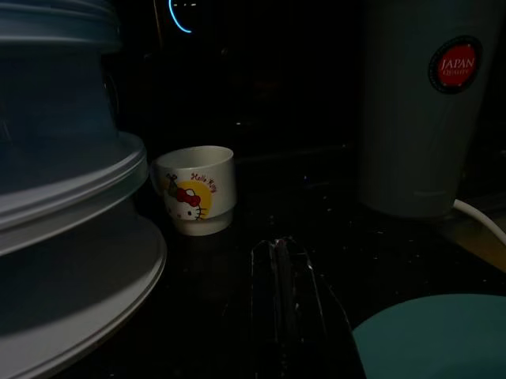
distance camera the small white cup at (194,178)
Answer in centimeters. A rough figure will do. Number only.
32
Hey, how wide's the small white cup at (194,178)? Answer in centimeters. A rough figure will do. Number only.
8
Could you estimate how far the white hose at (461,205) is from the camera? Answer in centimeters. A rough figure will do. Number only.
39
